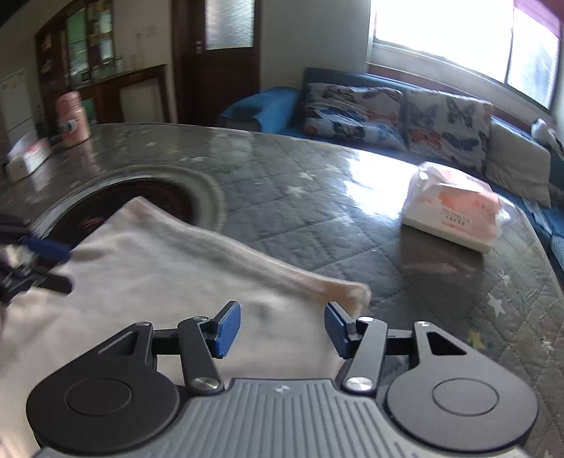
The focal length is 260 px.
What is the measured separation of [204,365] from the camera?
0.211ft

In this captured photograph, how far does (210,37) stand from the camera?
178.7 cm

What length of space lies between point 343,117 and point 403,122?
39.3 centimetres

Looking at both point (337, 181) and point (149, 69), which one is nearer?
point (337, 181)

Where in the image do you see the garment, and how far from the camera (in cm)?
[148,268], 21.6 cm

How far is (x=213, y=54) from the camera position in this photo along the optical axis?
71.50 inches

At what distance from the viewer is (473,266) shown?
23.1cm

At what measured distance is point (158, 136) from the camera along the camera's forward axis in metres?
0.48

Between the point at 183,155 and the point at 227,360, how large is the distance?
35.6 centimetres

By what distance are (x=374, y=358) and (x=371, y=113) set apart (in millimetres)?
1637

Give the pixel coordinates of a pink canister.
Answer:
(72, 118)

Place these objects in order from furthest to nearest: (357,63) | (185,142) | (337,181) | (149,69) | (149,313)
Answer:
(149,69) → (357,63) → (185,142) → (337,181) → (149,313)

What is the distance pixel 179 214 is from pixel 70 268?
14.0 centimetres

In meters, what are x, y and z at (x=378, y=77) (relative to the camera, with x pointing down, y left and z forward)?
(-1.133, -0.654, 1.427)

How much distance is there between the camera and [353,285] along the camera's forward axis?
18.8 cm

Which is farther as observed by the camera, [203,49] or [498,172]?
[203,49]

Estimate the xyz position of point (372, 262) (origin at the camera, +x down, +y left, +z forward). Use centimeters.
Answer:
(1.7, -8.5, 23.4)

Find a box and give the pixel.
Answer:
(26, 159)

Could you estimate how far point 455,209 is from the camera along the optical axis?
23.9cm

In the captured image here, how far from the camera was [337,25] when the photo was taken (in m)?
1.29
